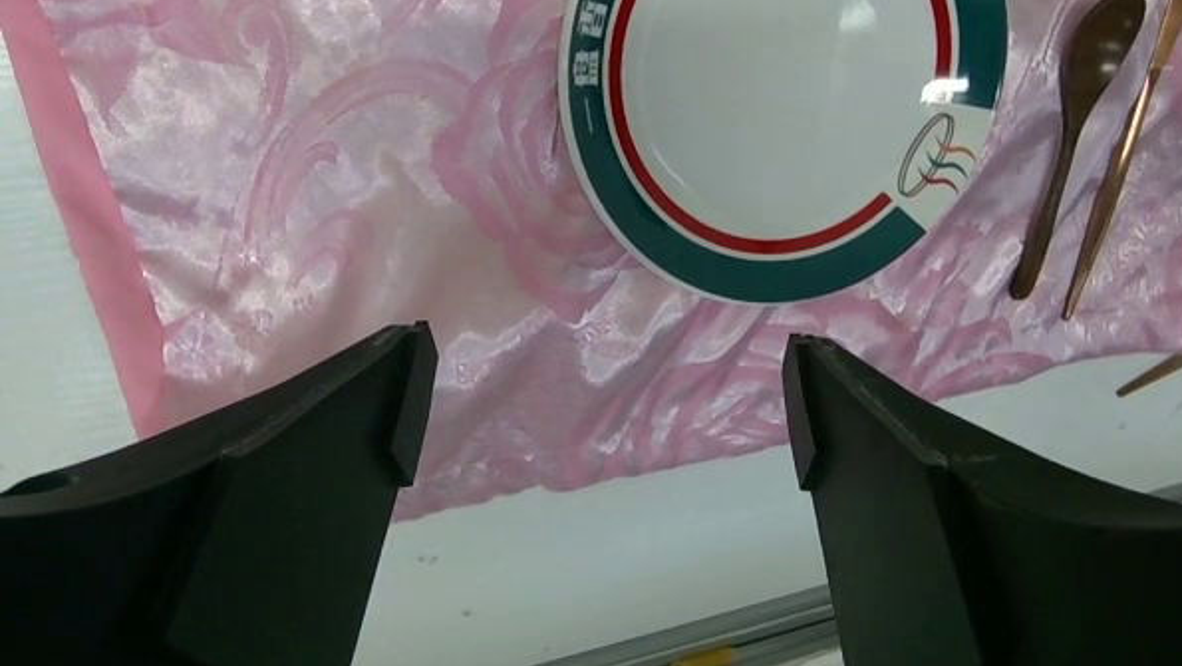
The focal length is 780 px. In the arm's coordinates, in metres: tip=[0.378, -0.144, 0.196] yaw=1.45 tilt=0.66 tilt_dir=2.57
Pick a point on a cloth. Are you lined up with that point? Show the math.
Cloth: at (281, 14)
Where the gripper would land, going straight down: (481, 179)
Gap right in the image ≈ -0.066 m
Gap up in the image ≈ 0.063 m
Image right, in the arm's axes = (cos(yaw), sin(yaw)) = (cos(1.45), sin(1.45)) = (0.121, 0.993)
Image up, in the arm's axes = (-sin(yaw), cos(yaw)) = (-0.993, 0.121)
Move = gap right × image right + gap up × image up = -0.066 × (0.121, 0.993) + 0.063 × (-0.993, 0.121) = (-0.071, -0.058) m
Target = tip + move = (0.378, -0.144) + (-0.071, -0.058) = (0.307, -0.202) m
Distance to move = √((-0.071)² + (-0.058)²) = 0.092 m
Lined up (within 0.02 m)? 0.092 ≥ 0.02, so no
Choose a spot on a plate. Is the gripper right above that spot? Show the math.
Plate: at (783, 40)
Where the gripper would land, going straight down: (481, 179)
Gap right in the image ≈ 0.127 m
Gap up in the image ≈ 0.054 m
Image right, in the arm's axes = (cos(yaw), sin(yaw)) = (cos(1.45), sin(1.45)) = (0.121, 0.993)
Image up, in the arm's axes = (-sin(yaw), cos(yaw)) = (-0.993, 0.121)
Move = gap right × image right + gap up × image up = 0.127 × (0.121, 0.993) + 0.054 × (-0.993, 0.121) = (-0.038, 0.133) m
Target = tip + move = (0.378, -0.144) + (-0.038, 0.133) = (0.340, -0.011) m
Distance to move = √((-0.038)² + 0.133²) = 0.138 m
Lined up (within 0.02 m)? 0.138 ≥ 0.02, so no
